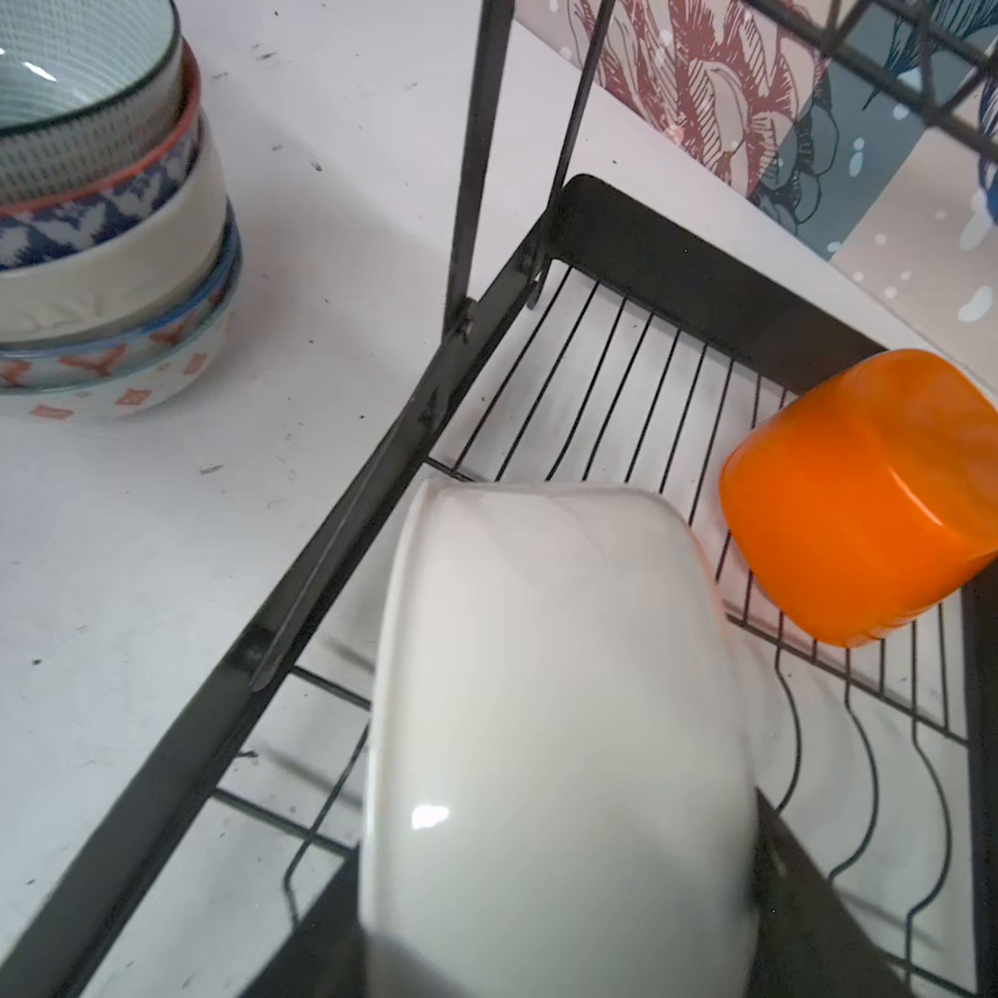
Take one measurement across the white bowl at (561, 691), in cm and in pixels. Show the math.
Actual span ≈ 5.1 cm
Edge pixels: (369, 739), (751, 742)
Span in pixels = √((751 − 369)² + (742 − 739)²) = 382 px
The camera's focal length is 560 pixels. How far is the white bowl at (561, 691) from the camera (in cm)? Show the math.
Depth = focal length × actual span ÷ span in pixels = 560 × 5.1 ÷ 382 = 7.5 cm
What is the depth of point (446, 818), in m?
0.066
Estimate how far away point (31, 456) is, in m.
0.213
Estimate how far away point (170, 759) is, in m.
0.139
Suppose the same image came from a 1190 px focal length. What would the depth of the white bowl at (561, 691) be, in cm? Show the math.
Depth = focal length × actual span ÷ span in pixels = 1190 × 5.1 ÷ 382 = 15.9 cm
